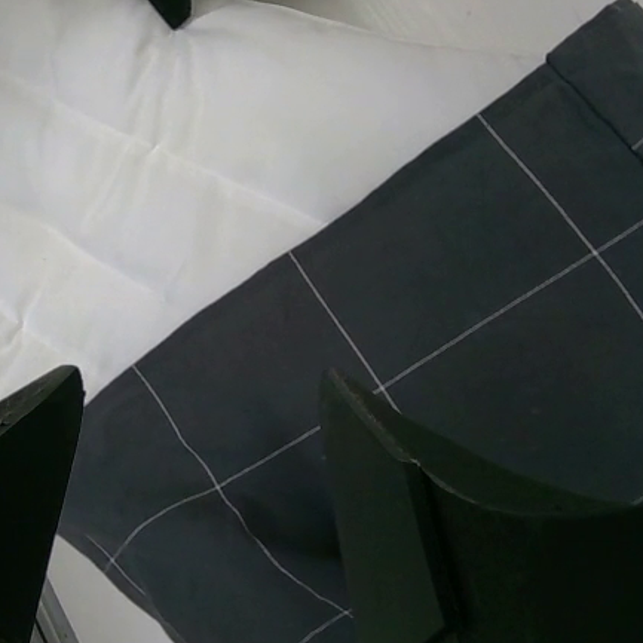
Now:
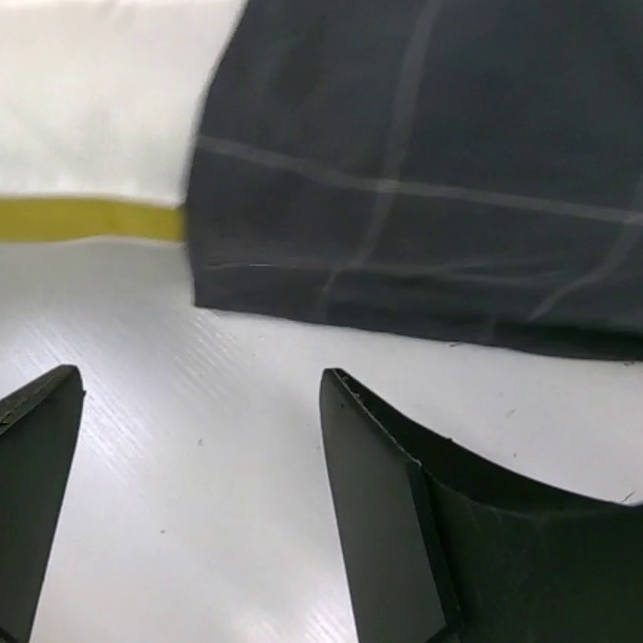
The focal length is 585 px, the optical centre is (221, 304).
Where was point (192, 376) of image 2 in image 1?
hidden
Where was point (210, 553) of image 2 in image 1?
out of view
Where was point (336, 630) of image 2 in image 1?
out of view
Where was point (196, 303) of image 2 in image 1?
hidden
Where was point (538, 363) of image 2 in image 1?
out of view
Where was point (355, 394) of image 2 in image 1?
on the gripper
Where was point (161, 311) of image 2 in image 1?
hidden
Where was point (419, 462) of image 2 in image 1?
on the gripper
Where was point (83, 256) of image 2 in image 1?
hidden
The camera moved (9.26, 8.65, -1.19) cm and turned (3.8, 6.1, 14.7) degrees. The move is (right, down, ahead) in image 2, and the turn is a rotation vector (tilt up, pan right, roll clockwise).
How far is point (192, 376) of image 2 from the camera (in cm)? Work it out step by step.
Match in image 1: hidden, so can't triangulate
Estimated depth ≈ 36.3 cm
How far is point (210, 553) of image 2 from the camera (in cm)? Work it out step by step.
Match in image 1: out of view, so can't triangulate
Estimated depth ≈ 35.7 cm
